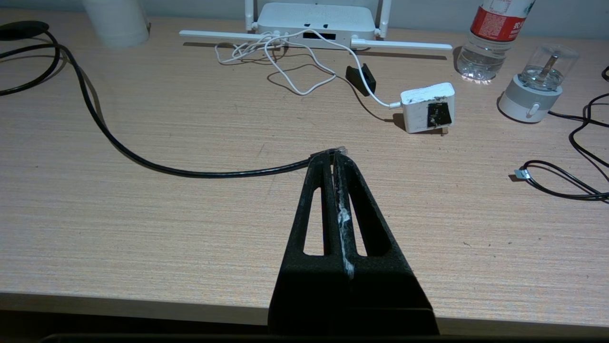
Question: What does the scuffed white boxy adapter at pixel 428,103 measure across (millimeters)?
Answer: 59 mm

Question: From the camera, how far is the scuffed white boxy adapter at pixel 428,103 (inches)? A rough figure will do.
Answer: 15 in

